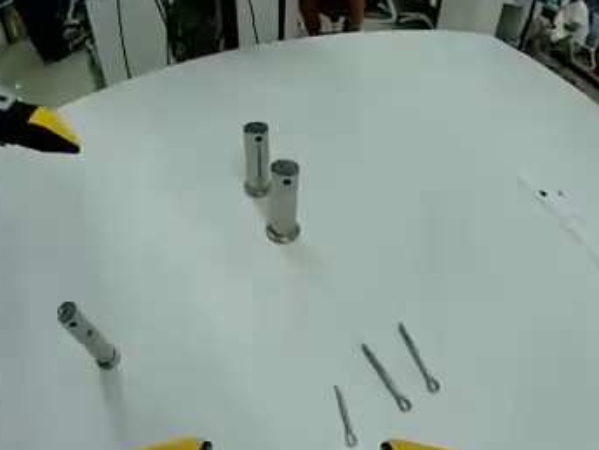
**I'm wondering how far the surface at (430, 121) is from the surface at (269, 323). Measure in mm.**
Around 336 mm.

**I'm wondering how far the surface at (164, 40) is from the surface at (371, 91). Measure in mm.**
Around 1613 mm.

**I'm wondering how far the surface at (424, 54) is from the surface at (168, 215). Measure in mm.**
Around 562 mm.

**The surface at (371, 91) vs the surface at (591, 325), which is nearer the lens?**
The surface at (591, 325).

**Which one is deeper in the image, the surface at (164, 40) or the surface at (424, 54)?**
The surface at (164, 40).

